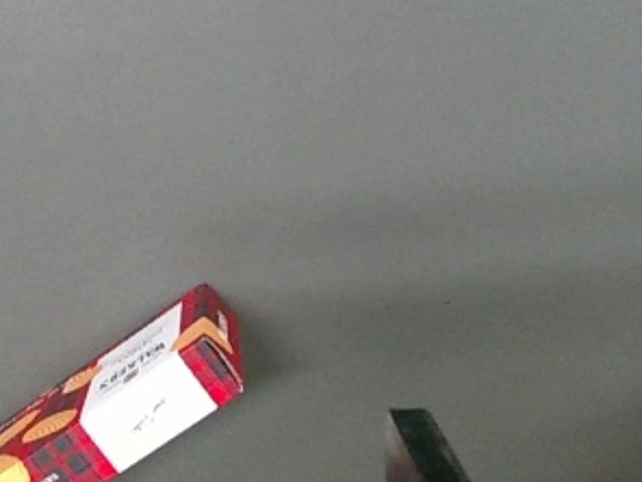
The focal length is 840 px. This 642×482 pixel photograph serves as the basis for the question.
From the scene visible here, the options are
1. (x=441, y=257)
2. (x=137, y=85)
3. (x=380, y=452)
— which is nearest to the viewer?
(x=137, y=85)

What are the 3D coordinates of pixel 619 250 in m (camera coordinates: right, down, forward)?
(0.196, 0.004, 0.599)

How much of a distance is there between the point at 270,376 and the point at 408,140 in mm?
186

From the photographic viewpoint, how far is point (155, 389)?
46.9 cm

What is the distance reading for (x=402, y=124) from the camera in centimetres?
55.8

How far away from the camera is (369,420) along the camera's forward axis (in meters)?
0.631

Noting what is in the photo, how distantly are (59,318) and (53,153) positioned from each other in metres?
0.114

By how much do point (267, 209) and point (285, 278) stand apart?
4.9 cm

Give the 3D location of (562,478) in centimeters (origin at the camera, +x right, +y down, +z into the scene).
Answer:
(16.6, 16.4, 64.4)

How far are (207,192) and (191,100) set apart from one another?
61mm

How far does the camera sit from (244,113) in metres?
0.542

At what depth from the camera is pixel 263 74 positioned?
537mm

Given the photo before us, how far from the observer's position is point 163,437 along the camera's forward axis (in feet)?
1.545

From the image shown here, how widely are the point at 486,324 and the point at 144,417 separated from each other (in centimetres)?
24.9

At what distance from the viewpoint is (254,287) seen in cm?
57.3

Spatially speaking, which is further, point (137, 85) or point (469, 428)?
point (469, 428)

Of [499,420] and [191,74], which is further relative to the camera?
[499,420]

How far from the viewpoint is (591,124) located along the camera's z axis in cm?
57.5

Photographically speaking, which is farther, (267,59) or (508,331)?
(508,331)

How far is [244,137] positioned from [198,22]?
0.080m

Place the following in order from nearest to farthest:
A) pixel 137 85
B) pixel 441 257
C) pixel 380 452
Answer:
1. pixel 137 85
2. pixel 441 257
3. pixel 380 452

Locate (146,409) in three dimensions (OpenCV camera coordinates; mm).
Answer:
(-98, 93, 470)

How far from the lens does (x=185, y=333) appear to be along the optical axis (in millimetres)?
484
